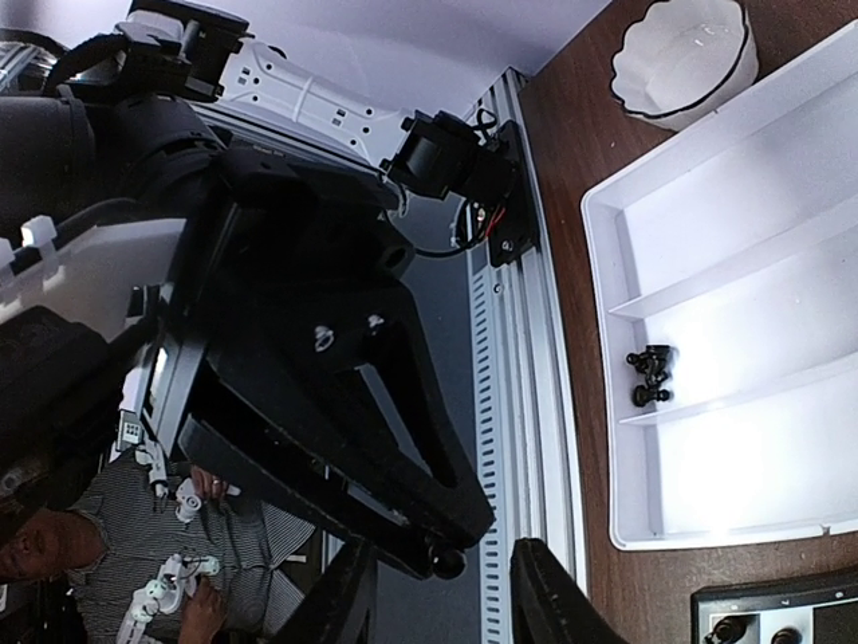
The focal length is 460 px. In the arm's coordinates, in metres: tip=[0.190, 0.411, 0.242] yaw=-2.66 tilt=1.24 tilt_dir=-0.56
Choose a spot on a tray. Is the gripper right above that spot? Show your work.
Tray: pixel (721, 238)
Going straight down, the gripper lands at: (761, 521)
Error right in the picture ≈ 0.030 m (as if seen from straight overhead; perspective puts the point's pixel left of the landing spot)
Error up in the picture ≈ 0.185 m
Picture right, in the arm's axes = (cos(yaw), sin(yaw)) = (cos(-2.66), sin(-2.66)) = (-0.886, -0.463)
Picture up, in the arm's axes = (-sin(yaw), cos(yaw)) = (0.463, -0.886)
Move = error right × picture right + error up × picture up = 0.030 × (-0.886, -0.463) + 0.185 × (0.463, -0.886) = (0.059, -0.178) m
New position = tip + move = (0.190, 0.411) + (0.059, -0.178) = (0.249, 0.233) m
Distance to move = √(0.059² + (-0.178)²) = 0.188 m
Lined up (within 0.02 m)? 0.188 ≥ 0.02, so no
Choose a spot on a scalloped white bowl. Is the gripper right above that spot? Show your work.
Scalloped white bowl: pixel (687, 59)
Going straight down, the gripper lands at: (761, 521)
Error right in the picture ≈ 0.087 m (as if seen from straight overhead; perspective puts the point's pixel left of the landing spot)
Error up in the picture ≈ 0.354 m
Picture right, in the arm's axes = (cos(yaw), sin(yaw)) = (cos(-2.66), sin(-2.66)) = (-0.886, -0.463)
Picture up, in the arm's axes = (-sin(yaw), cos(yaw)) = (0.463, -0.886)
Move = error right × picture right + error up × picture up = 0.087 × (-0.886, -0.463) + 0.354 × (0.463, -0.886) = (0.087, -0.354) m
New position = tip + move = (0.190, 0.411) + (0.087, -0.354) = (0.277, 0.057) m
Distance to move = √(0.087² + (-0.354)²) = 0.365 m
Lined up (within 0.02 m)? 0.365 ≥ 0.02, so no
